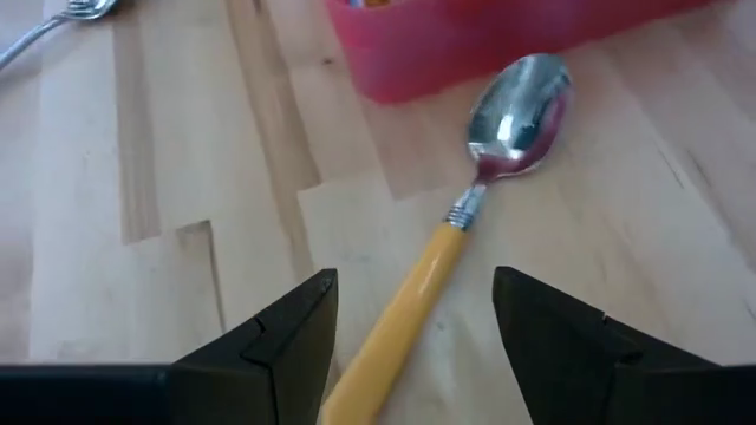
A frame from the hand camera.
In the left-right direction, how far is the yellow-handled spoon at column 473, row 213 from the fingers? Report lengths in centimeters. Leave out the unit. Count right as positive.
+3.1

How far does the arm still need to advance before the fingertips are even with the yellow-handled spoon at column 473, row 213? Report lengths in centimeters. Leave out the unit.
6.8

